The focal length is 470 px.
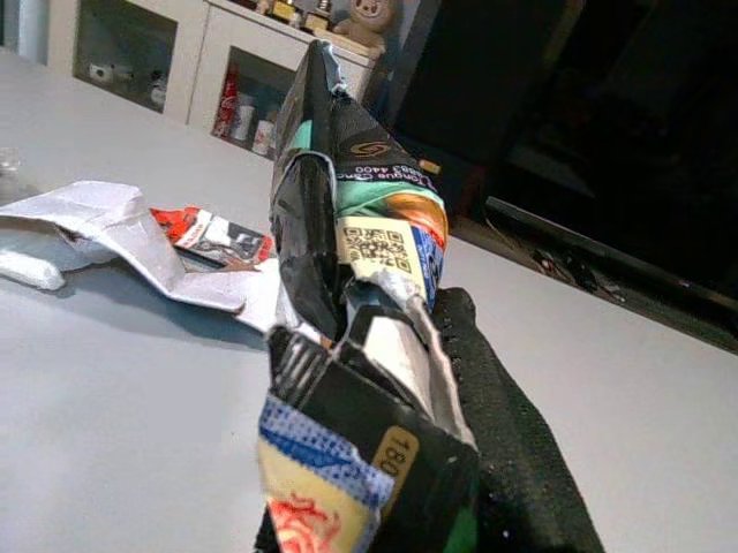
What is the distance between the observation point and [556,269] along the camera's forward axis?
41.37 inches

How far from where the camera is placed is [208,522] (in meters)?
0.191

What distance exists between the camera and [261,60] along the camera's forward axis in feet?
3.336

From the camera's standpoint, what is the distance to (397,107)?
1.010 meters

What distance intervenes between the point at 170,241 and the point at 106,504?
0.229m

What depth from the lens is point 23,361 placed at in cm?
23.0

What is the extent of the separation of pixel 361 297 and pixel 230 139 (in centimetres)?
113.1

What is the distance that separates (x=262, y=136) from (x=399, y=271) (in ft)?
3.606

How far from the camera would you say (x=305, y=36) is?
0.971 m

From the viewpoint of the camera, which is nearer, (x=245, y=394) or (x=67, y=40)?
(x=245, y=394)

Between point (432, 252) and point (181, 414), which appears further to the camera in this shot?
point (181, 414)

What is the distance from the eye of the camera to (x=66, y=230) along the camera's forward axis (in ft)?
0.874

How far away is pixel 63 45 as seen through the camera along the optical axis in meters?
1.039

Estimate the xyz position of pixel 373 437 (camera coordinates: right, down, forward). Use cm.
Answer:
(0.1, 2.1, 5.6)

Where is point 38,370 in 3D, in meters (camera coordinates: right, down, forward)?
(-0.160, 0.051, 0.228)

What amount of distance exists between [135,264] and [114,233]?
0.93 inches

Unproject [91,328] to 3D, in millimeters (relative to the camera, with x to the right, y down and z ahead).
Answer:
(-156, 36, 264)

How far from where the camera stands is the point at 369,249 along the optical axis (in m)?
0.071

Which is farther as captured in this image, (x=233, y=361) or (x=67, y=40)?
(x=67, y=40)

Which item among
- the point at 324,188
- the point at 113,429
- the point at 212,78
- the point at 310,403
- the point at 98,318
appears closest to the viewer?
the point at 310,403

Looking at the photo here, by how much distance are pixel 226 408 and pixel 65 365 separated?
8.3cm

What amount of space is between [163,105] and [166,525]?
1154 millimetres

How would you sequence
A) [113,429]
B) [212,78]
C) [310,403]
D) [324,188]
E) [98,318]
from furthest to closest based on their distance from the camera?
[212,78], [98,318], [113,429], [324,188], [310,403]
